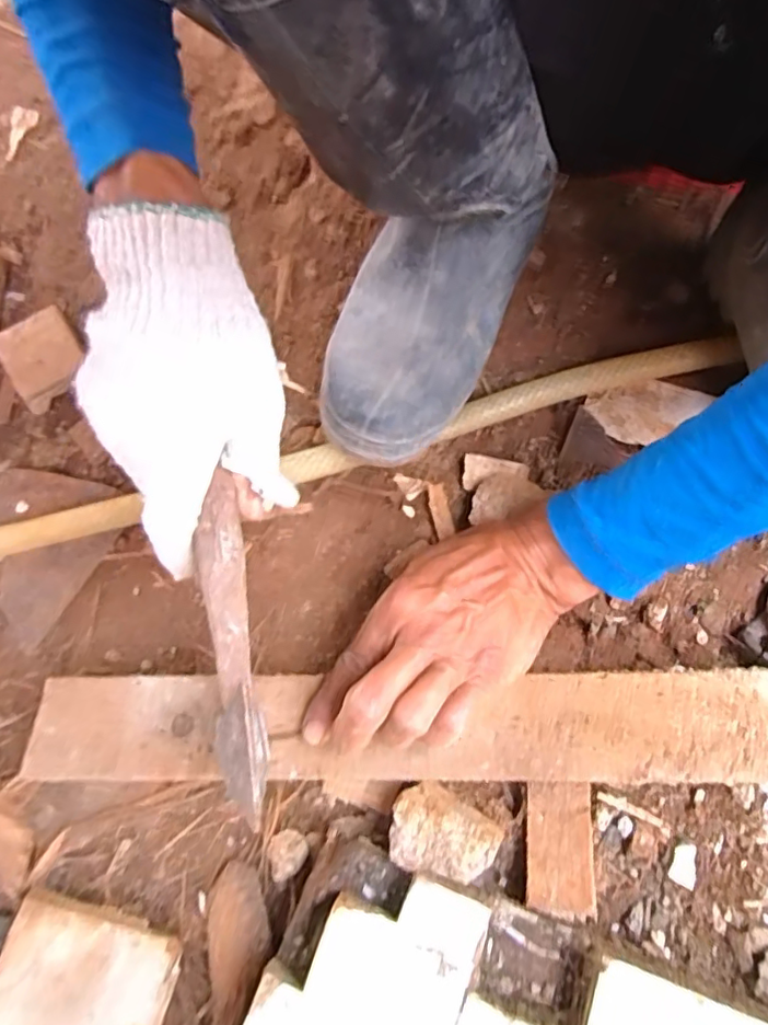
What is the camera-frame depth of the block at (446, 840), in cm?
33.8
